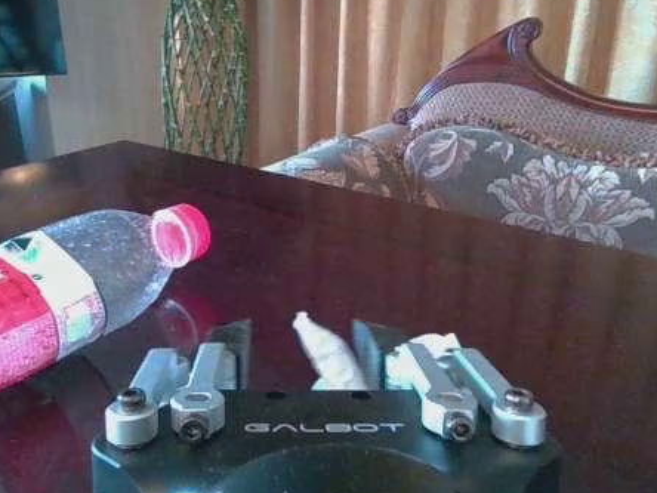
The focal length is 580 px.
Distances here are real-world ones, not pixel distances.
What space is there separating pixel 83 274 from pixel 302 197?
0.25 meters

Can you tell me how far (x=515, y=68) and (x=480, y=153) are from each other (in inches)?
12.53

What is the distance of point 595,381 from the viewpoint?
25.8 centimetres

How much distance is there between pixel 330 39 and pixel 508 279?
2192mm

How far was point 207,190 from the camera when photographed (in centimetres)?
48.9

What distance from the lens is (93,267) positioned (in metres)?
0.25

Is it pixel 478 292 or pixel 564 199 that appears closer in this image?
pixel 478 292

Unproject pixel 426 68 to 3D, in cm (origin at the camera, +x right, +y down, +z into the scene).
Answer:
(37.2, -67.7, 219.7)

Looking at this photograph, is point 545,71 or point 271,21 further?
point 271,21

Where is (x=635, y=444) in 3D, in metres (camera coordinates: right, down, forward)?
(0.110, 0.071, 0.224)

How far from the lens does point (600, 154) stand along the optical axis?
1.29 m

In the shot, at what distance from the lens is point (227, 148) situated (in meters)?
2.14

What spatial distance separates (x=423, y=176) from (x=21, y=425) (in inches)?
49.07

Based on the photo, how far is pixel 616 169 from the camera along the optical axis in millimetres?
1251

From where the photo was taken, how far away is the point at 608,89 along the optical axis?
1899mm

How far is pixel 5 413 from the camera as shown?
0.757 ft

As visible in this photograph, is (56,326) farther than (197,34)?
No

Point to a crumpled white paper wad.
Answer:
[332,353]
